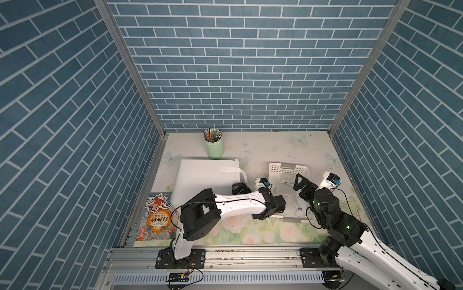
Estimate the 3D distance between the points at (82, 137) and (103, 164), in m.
0.139
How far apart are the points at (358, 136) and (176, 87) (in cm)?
106.7
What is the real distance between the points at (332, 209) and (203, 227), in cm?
38.0
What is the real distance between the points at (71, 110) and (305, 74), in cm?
102.1
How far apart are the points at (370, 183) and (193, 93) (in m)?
1.076
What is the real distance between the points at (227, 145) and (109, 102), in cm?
64.3
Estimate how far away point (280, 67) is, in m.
0.924
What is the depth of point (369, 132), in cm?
91.2
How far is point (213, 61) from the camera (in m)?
0.900
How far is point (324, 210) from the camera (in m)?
0.556
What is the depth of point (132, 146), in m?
0.930
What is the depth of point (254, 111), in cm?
113.8
